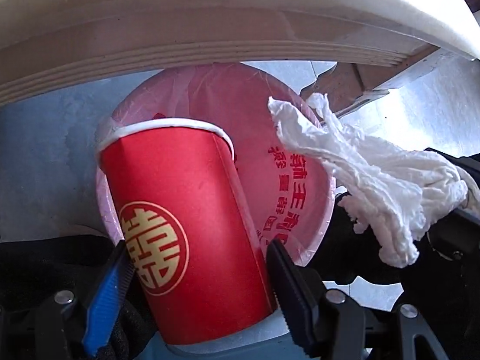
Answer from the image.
Q: After a horizontal flip of the image, would the red paper cup sit on the left side of the white tissue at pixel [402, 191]?
A: no
Q: A tight bounding box around the red paper cup must grow to also include the white tissue. Which side edge has to be pushed outward, the right or left one?
A: right
